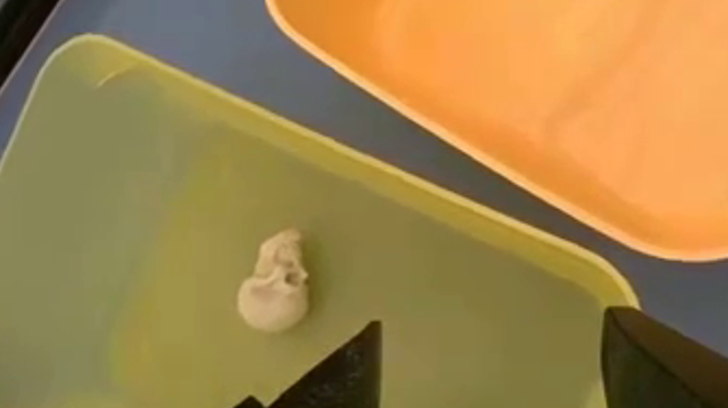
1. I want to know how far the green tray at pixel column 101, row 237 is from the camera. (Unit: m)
It's 0.257 m away.
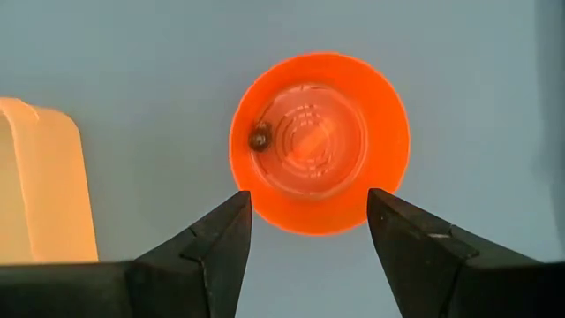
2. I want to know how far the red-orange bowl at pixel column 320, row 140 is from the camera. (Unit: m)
It's 0.225 m away.
